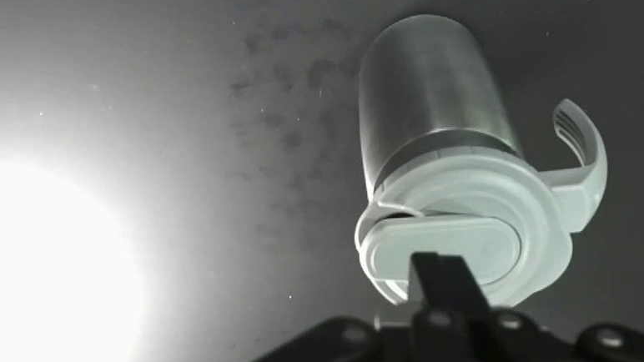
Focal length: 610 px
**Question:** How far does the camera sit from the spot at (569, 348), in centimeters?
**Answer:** Roughly 11.8 cm.

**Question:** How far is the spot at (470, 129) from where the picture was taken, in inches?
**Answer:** 11.2 in or so.

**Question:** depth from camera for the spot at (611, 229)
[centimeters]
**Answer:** It's about 53.4 cm away.

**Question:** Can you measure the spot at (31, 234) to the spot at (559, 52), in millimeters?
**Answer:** 481 mm

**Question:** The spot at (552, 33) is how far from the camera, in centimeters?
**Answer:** Close to 45.9 cm.

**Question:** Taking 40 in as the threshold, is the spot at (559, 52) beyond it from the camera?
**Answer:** no

